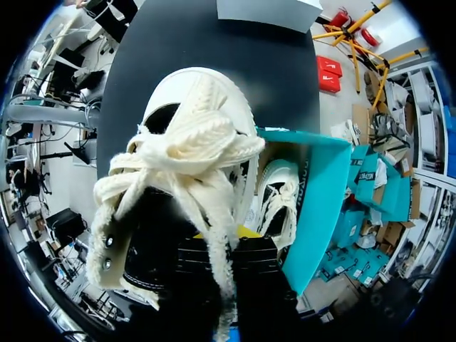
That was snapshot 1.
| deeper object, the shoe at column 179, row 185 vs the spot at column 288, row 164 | spot at column 288, row 164 |
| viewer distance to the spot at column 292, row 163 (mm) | 320 |
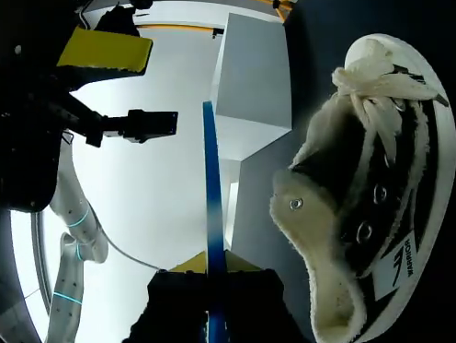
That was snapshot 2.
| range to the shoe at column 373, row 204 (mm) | 67 |
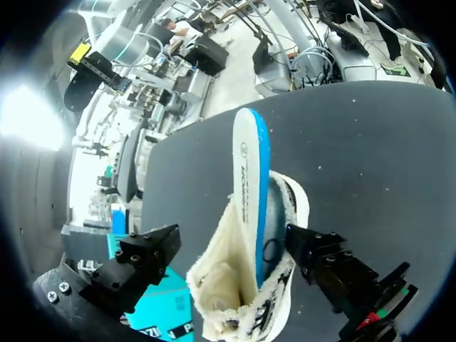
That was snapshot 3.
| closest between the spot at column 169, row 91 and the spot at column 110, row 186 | spot at column 169, row 91 |
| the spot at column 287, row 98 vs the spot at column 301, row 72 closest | spot at column 287, row 98 |
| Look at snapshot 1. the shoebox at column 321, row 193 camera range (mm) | 286 |
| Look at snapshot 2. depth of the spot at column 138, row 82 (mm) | 1538 |
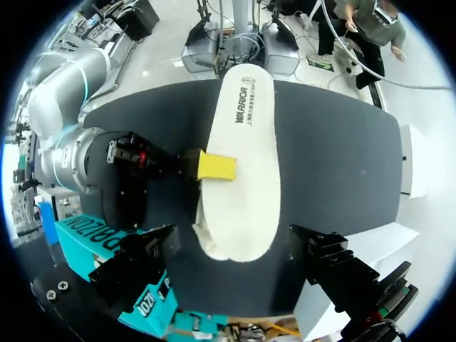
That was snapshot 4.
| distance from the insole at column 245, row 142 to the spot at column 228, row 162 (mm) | 31 |
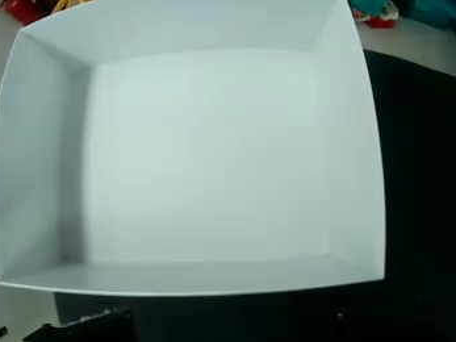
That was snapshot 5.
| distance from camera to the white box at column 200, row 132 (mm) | 356 |
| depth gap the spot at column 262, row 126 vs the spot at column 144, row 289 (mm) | 157 |
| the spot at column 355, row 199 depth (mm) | 254 |
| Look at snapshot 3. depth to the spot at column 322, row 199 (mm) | 142 |
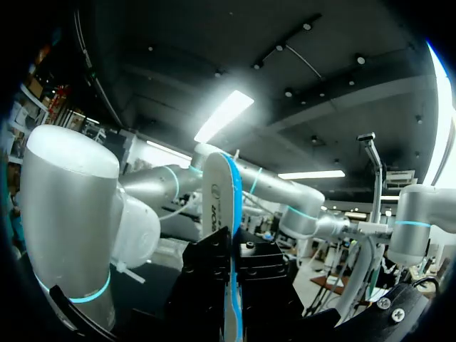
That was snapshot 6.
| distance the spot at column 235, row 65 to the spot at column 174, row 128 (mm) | 2733 |
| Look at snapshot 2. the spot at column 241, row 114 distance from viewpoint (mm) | 323 |
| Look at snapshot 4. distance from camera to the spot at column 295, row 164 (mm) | 298 |
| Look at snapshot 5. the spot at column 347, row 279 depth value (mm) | 201 |
